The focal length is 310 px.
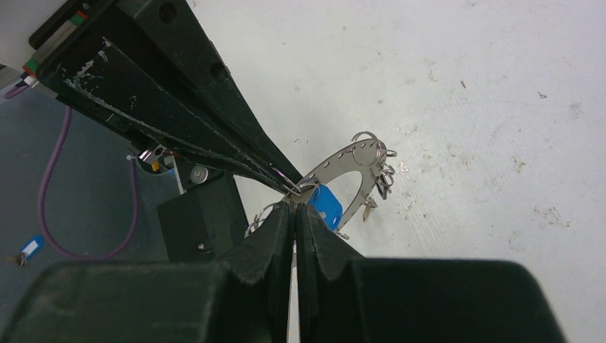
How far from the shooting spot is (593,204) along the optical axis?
34.7cm

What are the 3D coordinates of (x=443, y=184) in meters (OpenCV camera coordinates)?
(0.180, 0.016, 0.391)

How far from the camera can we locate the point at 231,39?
1.722ft

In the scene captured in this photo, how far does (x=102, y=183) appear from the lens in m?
0.520

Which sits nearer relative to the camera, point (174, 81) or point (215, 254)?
point (174, 81)

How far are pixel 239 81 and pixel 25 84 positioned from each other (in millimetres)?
418

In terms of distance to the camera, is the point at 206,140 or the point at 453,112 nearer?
the point at 206,140

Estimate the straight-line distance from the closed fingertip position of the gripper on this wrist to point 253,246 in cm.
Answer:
6.0

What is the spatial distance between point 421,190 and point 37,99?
2.386 ft

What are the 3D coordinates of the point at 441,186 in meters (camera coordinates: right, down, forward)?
(0.178, 0.019, 0.391)

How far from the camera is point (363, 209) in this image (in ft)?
1.332

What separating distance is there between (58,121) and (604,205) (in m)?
0.843

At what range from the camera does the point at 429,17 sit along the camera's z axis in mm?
446

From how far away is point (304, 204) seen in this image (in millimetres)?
143

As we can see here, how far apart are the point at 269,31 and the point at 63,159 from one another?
1.426ft

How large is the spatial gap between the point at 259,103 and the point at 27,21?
0.379m

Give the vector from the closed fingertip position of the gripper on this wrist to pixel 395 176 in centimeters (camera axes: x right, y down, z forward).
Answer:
(12.7, -1.1, 25.8)

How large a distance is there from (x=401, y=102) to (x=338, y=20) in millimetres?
171

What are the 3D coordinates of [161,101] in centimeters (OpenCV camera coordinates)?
(-6.0, -3.0, 13.2)

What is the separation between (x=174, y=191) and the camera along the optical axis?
1.579ft

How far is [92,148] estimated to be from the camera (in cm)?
54.3

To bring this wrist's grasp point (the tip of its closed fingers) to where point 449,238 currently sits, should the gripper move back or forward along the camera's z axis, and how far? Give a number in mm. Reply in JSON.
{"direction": "forward", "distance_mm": 225}

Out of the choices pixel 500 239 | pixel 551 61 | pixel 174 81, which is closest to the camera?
pixel 174 81

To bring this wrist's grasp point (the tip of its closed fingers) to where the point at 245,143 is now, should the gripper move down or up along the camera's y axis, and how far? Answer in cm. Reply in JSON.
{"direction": "up", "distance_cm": 3.3}

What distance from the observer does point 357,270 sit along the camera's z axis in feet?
0.126

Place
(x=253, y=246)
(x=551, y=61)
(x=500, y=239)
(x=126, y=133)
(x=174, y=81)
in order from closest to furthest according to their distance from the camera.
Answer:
(x=253, y=246) → (x=174, y=81) → (x=126, y=133) → (x=500, y=239) → (x=551, y=61)

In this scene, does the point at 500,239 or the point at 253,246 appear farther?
the point at 500,239
